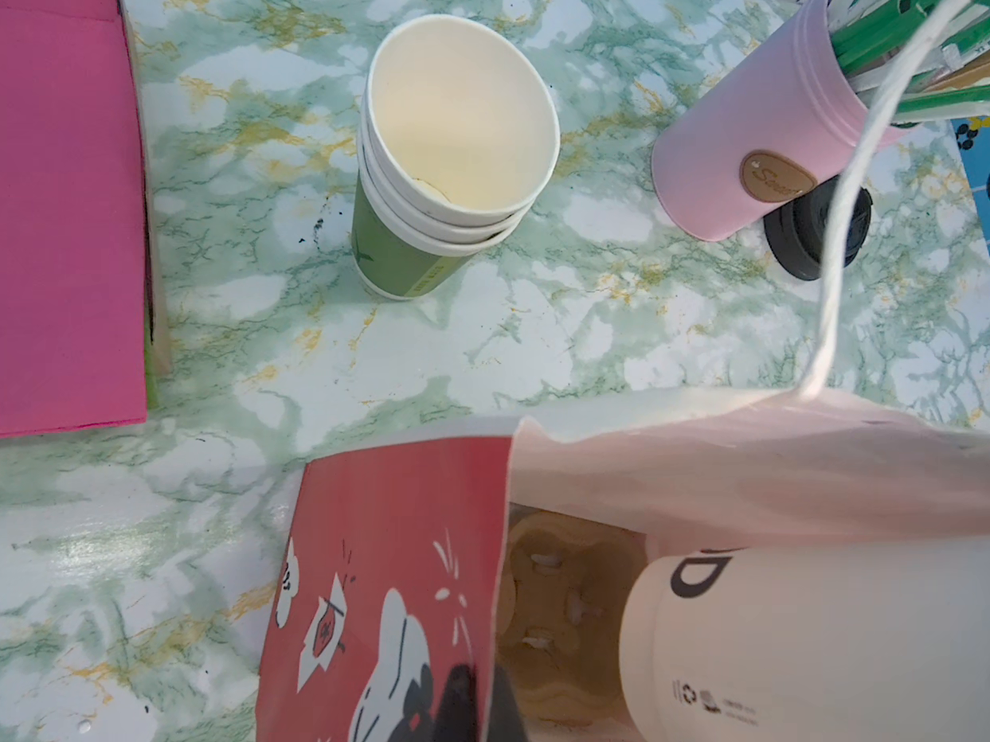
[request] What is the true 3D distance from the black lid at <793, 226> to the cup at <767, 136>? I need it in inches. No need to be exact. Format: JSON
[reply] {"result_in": 6}
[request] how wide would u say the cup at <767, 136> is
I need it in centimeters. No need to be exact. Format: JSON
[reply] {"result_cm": 10}
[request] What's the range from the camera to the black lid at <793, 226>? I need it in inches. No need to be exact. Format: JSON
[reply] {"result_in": 19}
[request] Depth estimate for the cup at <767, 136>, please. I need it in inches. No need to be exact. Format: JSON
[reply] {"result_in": 15}
